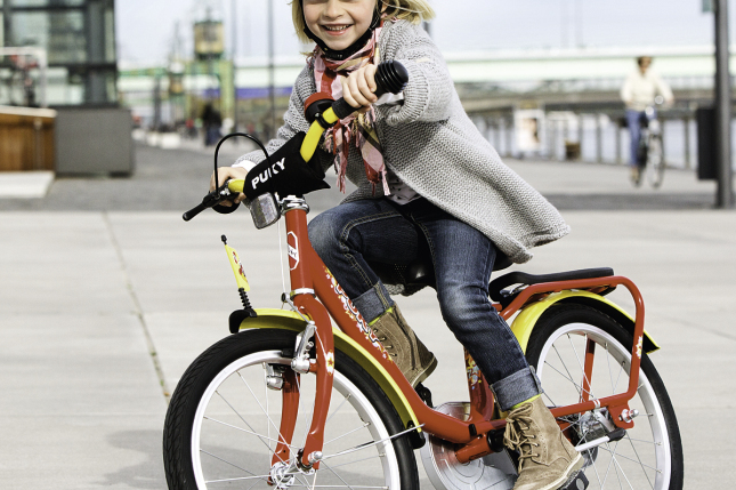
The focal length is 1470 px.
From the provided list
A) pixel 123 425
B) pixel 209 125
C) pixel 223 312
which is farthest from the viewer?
pixel 209 125

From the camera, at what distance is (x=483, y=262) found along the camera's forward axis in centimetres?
349

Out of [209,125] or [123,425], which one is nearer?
[123,425]

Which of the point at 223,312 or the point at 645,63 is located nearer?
the point at 223,312

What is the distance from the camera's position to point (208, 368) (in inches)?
124

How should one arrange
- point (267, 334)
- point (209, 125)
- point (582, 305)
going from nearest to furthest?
point (267, 334)
point (582, 305)
point (209, 125)

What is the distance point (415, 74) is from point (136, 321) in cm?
468

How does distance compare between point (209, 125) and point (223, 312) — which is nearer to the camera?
point (223, 312)

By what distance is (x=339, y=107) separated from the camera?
312 centimetres

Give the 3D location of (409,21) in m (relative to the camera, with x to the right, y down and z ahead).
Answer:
(0.10, -0.53, 3.46)

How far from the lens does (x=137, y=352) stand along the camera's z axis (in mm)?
6699

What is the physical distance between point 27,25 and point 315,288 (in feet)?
70.3

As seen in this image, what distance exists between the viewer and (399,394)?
130 inches

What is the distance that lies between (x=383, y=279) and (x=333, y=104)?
1.97 feet

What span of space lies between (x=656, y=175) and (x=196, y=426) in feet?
60.1

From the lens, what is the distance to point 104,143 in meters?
23.4

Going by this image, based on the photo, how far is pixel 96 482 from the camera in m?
4.42

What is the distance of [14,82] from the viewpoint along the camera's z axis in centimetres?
2294

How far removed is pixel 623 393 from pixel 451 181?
0.83 meters

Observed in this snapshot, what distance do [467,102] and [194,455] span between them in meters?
73.9

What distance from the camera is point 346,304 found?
10.9 ft

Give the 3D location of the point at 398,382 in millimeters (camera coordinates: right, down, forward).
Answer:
(70, 312, 3344)

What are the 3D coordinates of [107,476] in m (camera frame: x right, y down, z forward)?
(-0.79, 0.70, 4.48)
